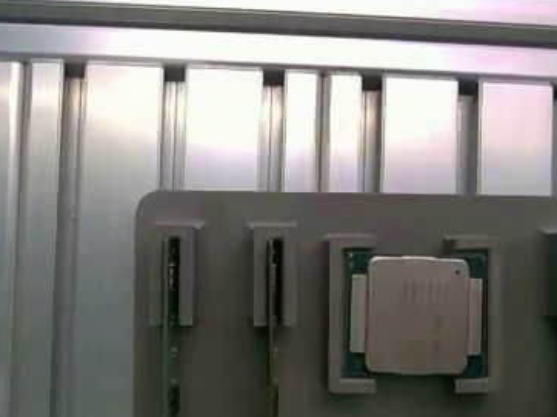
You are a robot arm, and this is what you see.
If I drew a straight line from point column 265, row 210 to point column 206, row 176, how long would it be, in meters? about 0.027 m
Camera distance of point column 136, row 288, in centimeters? about 23.1 cm
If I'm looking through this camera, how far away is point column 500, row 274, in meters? about 0.229 m
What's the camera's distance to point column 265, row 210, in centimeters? about 23.6 cm
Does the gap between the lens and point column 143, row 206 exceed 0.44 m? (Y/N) N
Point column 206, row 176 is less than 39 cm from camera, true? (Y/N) Y
